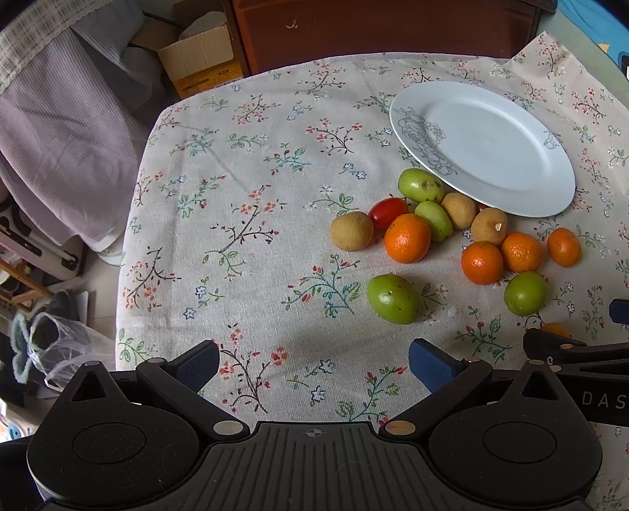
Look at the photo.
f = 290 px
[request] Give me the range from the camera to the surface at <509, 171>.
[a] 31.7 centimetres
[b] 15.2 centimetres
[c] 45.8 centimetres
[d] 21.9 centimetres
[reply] [d] 21.9 centimetres
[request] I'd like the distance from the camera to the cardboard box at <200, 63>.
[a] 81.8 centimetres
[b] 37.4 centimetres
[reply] [b] 37.4 centimetres
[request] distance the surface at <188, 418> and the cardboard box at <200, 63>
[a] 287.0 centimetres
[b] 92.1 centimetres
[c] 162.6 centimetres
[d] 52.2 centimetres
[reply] [d] 52.2 centimetres
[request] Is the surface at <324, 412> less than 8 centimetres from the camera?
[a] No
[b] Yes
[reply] [a] No
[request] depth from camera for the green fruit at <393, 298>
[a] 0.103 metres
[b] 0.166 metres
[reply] [b] 0.166 metres
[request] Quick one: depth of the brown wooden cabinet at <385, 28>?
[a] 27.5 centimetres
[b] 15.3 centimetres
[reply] [a] 27.5 centimetres
